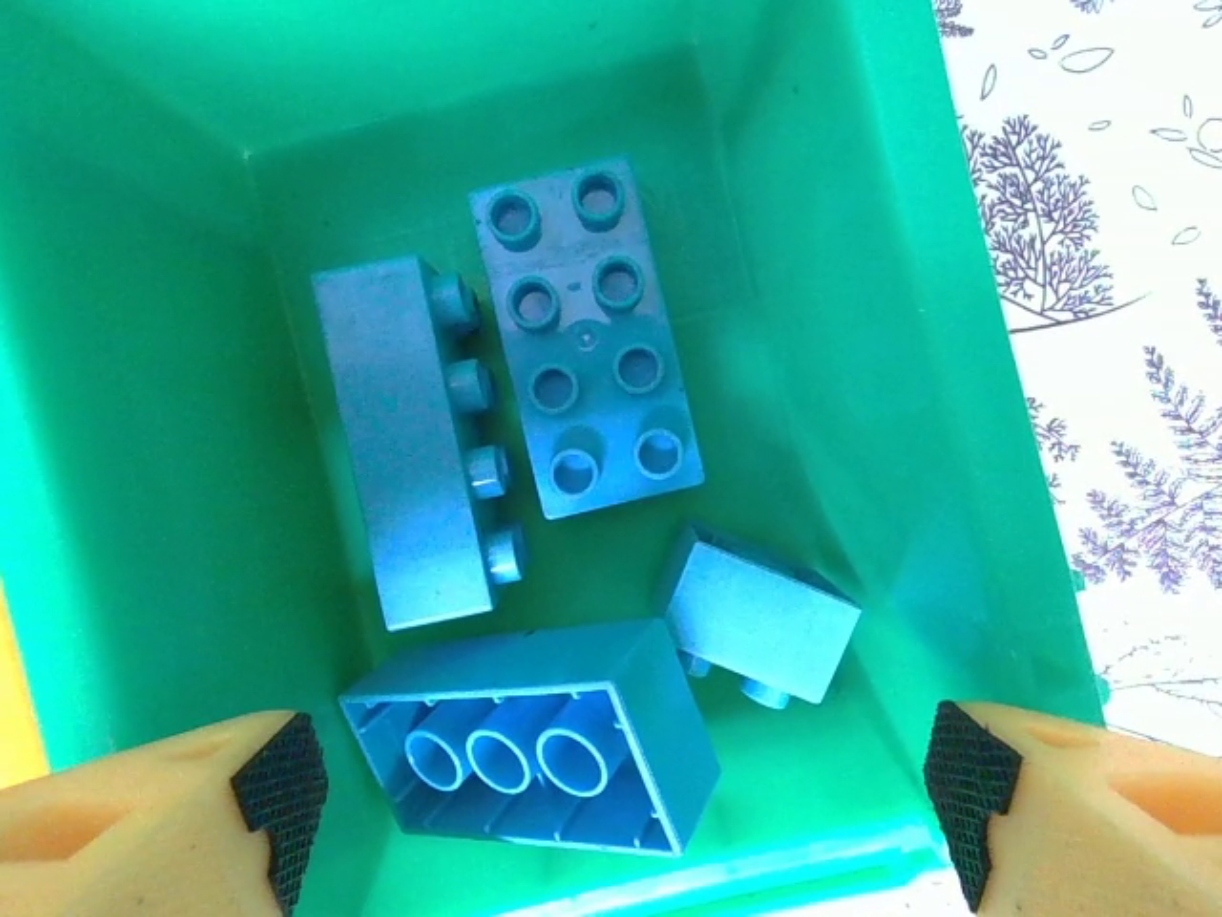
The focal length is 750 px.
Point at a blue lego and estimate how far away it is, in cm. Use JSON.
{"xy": [537, 736], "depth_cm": 11.4}
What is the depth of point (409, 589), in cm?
13.0
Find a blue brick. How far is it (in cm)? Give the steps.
Pixel: (396, 316)
Edges: (388, 260), (459, 616)
Apparent size = √((459 - 388)² + (616 - 260)²) = 363 px
Physical size ≈ 6.3 cm
Distance = focal length · physical size / apparent size = 750 · 6.3 / 363 = 13.0 cm
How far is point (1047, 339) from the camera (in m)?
0.161
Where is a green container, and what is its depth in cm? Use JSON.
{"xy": [205, 151], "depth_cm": 14.3}
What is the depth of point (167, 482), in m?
0.107
